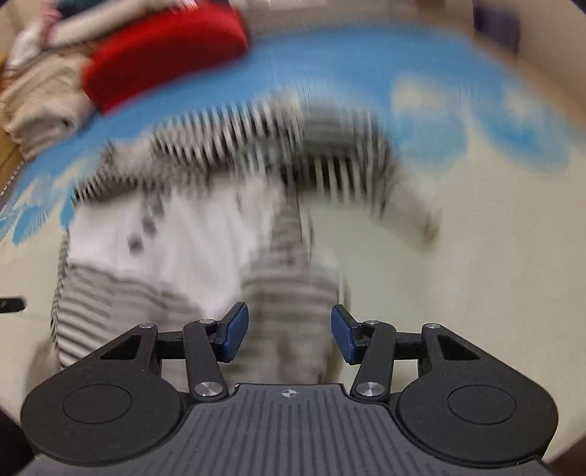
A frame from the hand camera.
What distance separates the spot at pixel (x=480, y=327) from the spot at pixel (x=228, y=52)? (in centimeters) 90.8 centimeters.
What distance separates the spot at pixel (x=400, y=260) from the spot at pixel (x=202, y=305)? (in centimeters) 19.6 centimeters.
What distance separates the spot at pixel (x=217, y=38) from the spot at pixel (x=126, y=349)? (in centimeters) 87.1 centimeters.
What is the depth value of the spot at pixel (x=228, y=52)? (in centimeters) 67.5 centimeters.
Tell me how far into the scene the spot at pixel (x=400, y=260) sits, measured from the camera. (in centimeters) 26.5 centimeters.
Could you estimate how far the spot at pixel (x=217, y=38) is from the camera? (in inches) 24.5 inches.
